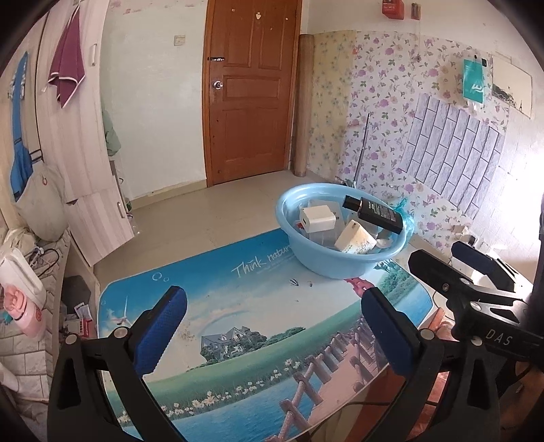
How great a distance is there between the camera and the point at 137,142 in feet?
3.930

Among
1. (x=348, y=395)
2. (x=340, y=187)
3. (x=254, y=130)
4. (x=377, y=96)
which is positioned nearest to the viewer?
(x=348, y=395)

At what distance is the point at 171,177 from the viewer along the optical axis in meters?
1.530

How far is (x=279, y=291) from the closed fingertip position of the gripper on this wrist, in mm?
219

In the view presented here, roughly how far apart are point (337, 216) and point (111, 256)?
1.358 metres

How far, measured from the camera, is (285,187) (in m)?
1.853

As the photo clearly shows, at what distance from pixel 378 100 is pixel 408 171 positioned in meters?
0.561

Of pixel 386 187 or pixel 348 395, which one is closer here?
pixel 348 395

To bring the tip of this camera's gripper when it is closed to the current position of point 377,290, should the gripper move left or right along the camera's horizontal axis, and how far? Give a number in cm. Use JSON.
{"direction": "right", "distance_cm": 5.5}

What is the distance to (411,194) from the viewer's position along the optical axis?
1230mm

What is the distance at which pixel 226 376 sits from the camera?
21.5cm

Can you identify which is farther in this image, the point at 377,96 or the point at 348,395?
the point at 377,96

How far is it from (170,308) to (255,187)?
1790mm

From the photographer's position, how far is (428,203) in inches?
44.61

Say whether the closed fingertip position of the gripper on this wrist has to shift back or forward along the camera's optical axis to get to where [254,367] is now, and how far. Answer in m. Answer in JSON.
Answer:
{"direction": "forward", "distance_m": 0.099}

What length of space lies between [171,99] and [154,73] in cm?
25.9

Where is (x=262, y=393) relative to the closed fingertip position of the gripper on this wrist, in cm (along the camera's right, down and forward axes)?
(-1.4, 17.0, 6.9)

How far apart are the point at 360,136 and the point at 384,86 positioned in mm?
460

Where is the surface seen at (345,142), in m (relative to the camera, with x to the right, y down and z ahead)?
(0.602, -0.711, 1.564)

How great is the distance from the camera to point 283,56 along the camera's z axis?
4.612 feet

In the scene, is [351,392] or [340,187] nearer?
[351,392]

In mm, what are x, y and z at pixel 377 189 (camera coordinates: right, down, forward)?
(805, -294, 1465)

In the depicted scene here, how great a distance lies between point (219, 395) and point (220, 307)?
5.54 inches

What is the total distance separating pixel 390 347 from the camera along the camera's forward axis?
0.226ft

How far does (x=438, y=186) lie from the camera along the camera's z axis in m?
1.033

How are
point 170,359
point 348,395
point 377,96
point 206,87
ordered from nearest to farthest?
point 348,395
point 170,359
point 377,96
point 206,87

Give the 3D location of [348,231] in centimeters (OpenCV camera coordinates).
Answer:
(10.7, 0.6, 28.6)
